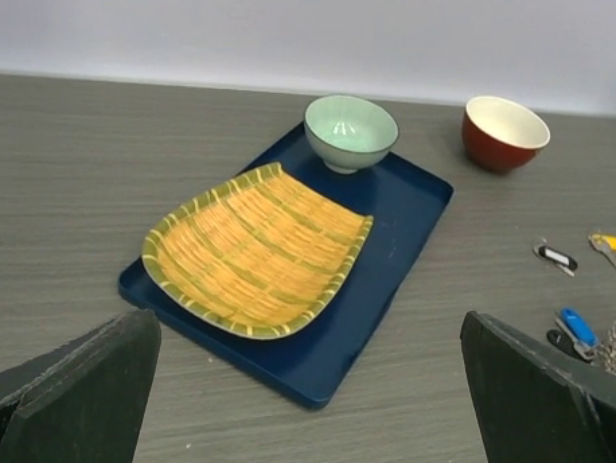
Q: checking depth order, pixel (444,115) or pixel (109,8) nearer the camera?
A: pixel (109,8)
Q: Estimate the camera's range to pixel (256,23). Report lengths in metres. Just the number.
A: 0.696
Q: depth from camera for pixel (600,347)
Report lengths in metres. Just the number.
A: 0.521
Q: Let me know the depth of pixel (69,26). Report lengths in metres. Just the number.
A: 0.651
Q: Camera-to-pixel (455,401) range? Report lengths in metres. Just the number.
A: 0.445
